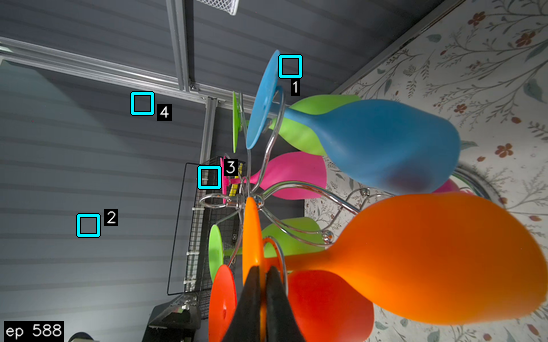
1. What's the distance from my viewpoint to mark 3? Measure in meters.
In this image, the depth of mark 3 is roughly 0.641 m.
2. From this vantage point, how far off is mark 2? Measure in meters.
Mark 2 sits 0.534 m from the camera.
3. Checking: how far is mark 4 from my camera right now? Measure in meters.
Along the camera's viewing axis, mark 4 is 0.625 m out.
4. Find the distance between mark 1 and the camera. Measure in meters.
The range from the camera to mark 1 is 0.550 m.
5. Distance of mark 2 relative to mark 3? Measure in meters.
Between mark 3 and mark 2, the distance is 0.345 m.
